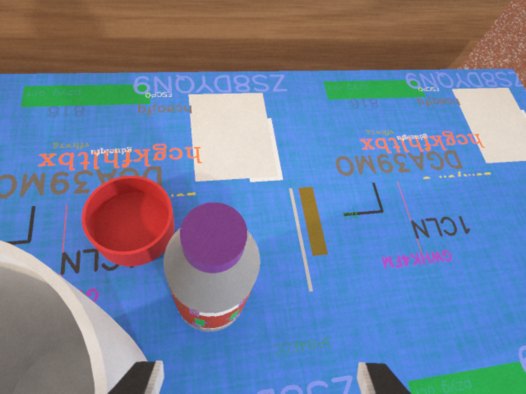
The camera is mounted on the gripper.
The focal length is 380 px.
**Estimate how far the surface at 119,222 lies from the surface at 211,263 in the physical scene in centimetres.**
16

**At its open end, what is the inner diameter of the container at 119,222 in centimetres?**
6

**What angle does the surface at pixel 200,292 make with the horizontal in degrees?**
64

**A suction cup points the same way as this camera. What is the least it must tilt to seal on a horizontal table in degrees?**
28

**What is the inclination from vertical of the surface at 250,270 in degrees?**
26

